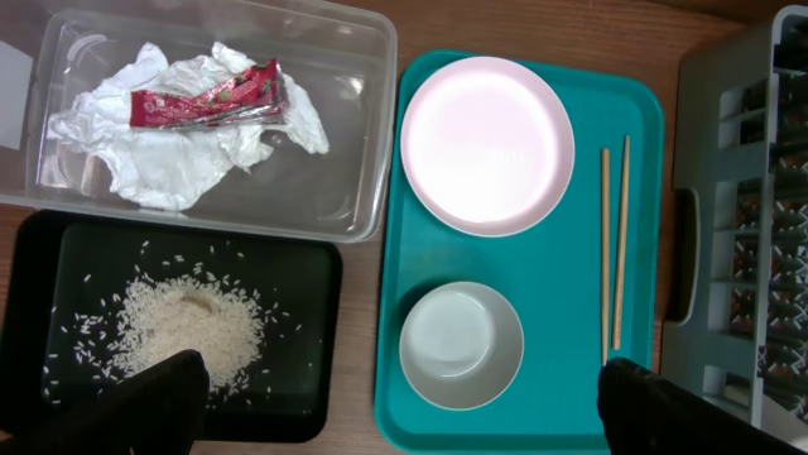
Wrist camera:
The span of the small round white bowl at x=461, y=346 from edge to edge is 123 mm.
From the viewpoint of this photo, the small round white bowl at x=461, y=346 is 431 mm away.
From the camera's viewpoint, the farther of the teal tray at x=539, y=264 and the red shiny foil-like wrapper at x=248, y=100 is the teal tray.
